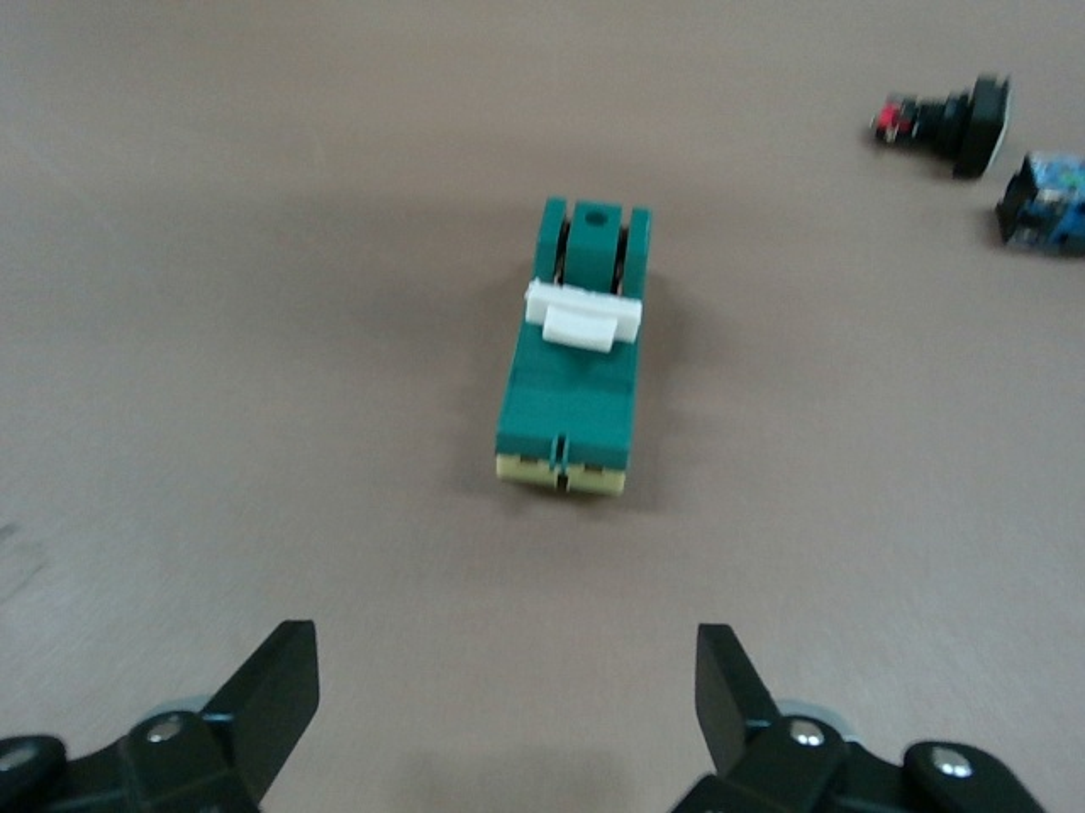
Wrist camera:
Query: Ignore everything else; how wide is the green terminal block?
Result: About 4.1 cm
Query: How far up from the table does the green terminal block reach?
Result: About 4.9 cm
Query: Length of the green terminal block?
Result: About 10.7 cm
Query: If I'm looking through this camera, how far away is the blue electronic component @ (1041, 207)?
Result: About 30.2 cm
